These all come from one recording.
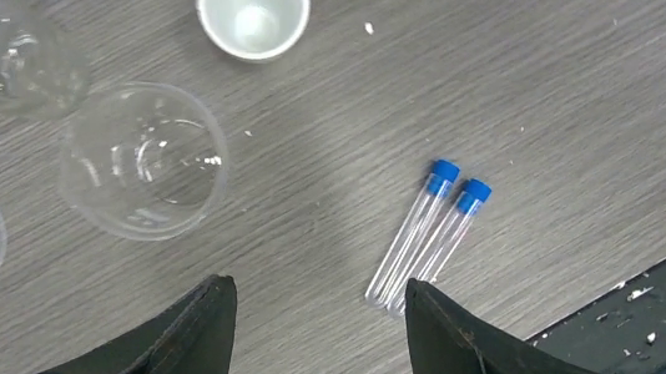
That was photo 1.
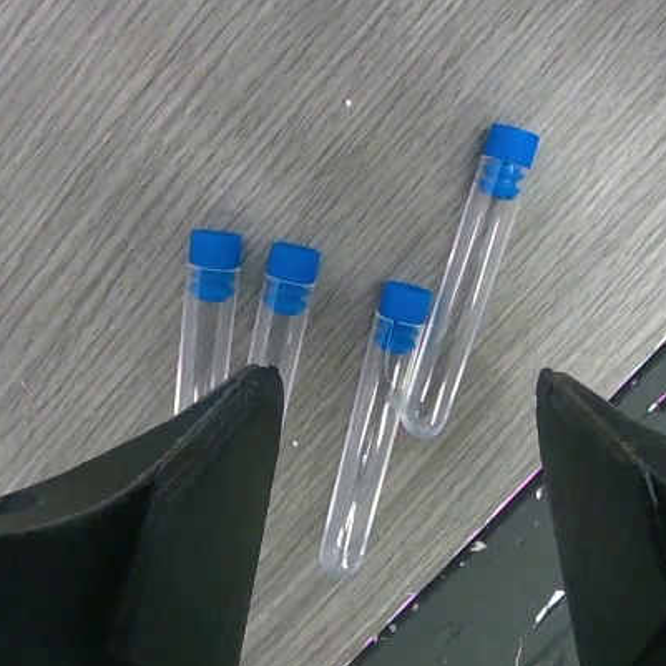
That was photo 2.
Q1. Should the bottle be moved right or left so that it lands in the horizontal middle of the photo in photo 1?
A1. right

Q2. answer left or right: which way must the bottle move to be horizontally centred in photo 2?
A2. left

